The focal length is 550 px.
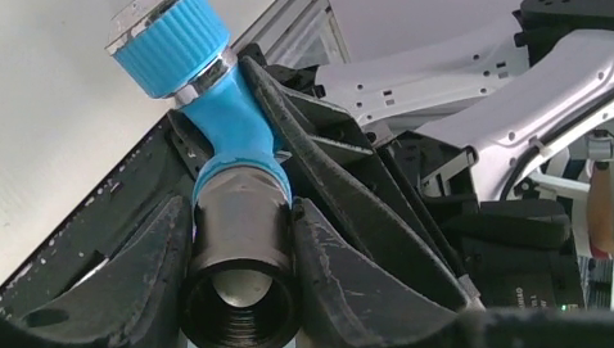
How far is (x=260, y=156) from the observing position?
0.153 metres

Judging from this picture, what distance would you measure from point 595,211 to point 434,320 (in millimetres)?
1447

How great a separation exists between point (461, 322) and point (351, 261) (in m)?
0.062

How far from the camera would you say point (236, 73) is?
0.198 meters

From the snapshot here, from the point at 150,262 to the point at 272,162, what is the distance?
6.2 centimetres

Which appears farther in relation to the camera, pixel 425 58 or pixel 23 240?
pixel 425 58

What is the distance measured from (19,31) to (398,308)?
0.463m

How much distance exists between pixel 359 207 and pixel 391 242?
1.7 centimetres

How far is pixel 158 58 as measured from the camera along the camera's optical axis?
0.183 m

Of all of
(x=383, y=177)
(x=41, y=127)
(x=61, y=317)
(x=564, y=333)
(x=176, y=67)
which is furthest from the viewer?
(x=41, y=127)

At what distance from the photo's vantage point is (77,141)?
0.491 meters

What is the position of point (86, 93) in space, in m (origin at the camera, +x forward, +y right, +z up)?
(0.498, -0.208, 0.076)

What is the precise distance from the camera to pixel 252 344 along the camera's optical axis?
0.384ft

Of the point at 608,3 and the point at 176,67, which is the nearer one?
the point at 176,67

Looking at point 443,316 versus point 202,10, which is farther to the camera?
point 202,10

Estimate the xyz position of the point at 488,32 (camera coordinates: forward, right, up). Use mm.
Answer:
(527, 168, 133)

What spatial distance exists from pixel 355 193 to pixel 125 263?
12.1 centimetres

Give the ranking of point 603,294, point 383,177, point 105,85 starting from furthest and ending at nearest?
point 603,294
point 105,85
point 383,177

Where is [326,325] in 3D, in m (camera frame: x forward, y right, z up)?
(0.074, 0.002, -0.020)

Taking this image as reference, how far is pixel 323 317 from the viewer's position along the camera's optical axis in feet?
0.255

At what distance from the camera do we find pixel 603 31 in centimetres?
45.0

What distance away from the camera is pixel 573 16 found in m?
0.464

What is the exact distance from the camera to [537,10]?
48.9cm
